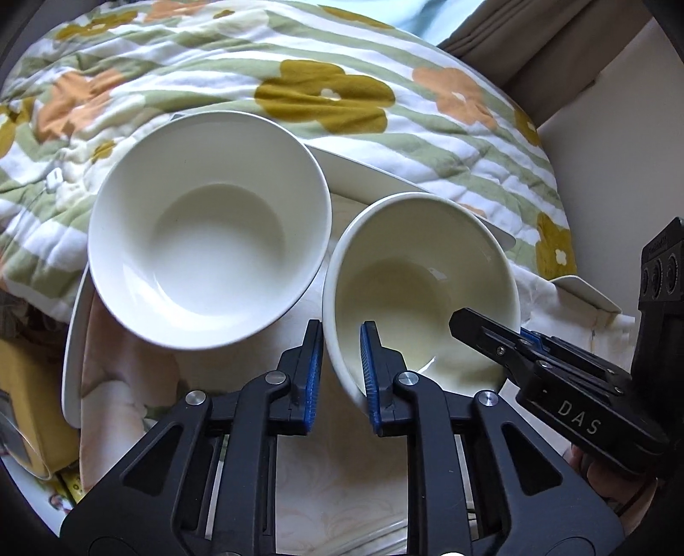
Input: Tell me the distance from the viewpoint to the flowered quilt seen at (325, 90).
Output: 44.5 cm
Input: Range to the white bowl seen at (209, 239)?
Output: 14.1 cm
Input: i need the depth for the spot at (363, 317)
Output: 14.7 cm
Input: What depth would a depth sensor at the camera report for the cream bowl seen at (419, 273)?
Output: 15.8 cm
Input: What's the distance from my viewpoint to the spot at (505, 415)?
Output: 5.6 cm
